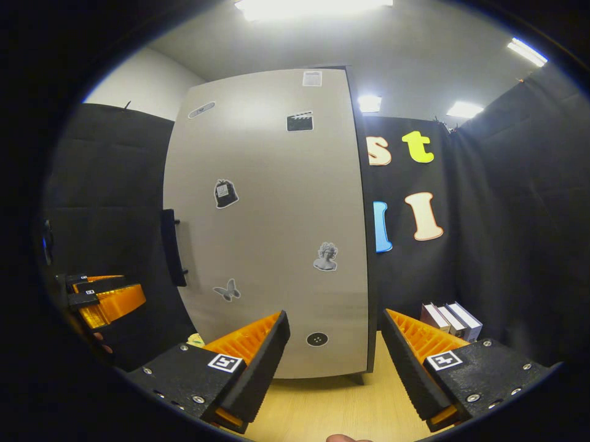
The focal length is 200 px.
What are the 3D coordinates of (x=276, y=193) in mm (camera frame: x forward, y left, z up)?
(338, 32, 54)

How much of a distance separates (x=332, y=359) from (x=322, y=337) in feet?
0.289

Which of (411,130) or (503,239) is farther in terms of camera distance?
(411,130)

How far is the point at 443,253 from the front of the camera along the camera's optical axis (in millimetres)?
852

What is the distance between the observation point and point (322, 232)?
0.332 m

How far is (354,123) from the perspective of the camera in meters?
0.320

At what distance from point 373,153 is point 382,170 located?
6.32 inches

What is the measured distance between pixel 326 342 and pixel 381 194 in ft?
3.103

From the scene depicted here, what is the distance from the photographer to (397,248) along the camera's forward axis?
0.925 meters

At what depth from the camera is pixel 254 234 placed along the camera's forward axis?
34.5 cm

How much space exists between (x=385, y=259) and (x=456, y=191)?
66.9 cm

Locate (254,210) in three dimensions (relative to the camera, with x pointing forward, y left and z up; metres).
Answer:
(0.343, 0.072, 0.021)

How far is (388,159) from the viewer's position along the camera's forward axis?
109.5 centimetres

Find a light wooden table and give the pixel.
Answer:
(333, 405)

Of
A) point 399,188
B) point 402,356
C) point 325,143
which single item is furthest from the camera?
point 399,188

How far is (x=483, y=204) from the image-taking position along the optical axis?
2.235 feet

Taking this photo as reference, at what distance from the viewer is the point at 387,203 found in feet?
3.316
